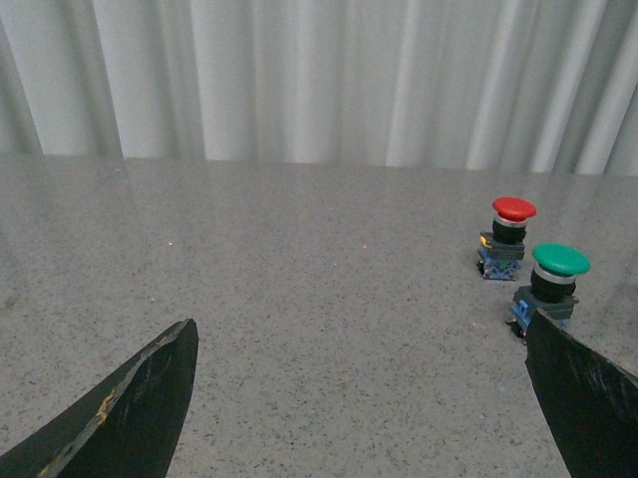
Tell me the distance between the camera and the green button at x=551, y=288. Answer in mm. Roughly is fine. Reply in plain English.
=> I'd say 288 mm.
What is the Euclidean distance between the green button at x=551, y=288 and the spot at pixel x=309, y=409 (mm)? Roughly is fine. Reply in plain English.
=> About 194 mm, straight-line.
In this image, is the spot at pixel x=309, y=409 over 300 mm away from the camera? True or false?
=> False
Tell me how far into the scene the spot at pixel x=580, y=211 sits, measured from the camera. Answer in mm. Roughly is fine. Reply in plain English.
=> About 545 mm from the camera.
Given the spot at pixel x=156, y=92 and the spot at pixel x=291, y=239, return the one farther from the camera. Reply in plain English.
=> Farther: the spot at pixel x=156, y=92
